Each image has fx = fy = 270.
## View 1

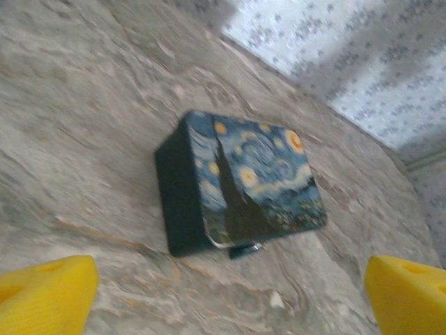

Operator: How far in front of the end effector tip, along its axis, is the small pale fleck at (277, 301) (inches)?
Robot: 6.0
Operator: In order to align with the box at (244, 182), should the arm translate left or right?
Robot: right
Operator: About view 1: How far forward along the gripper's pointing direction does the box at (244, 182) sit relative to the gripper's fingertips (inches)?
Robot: 6.3
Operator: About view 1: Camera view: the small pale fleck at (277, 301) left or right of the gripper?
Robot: right
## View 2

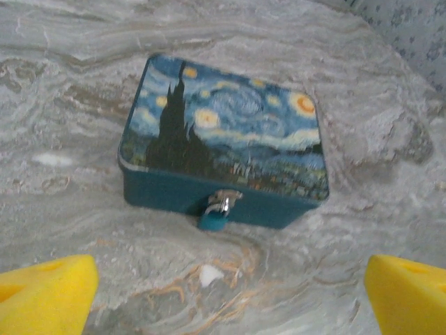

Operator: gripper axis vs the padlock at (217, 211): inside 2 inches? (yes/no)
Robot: no
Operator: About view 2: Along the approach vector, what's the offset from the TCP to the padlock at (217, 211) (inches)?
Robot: 5.3
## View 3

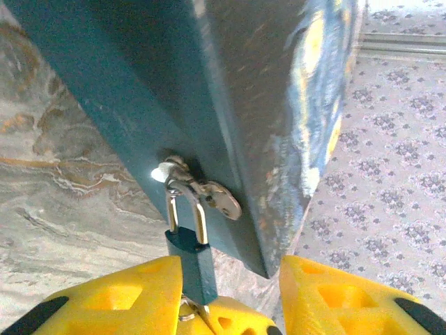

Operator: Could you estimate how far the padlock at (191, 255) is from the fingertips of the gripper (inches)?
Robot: 0.5
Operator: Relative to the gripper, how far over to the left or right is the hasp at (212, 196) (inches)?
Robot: 0.2 left
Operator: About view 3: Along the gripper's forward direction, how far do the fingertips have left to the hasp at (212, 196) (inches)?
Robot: 0.6
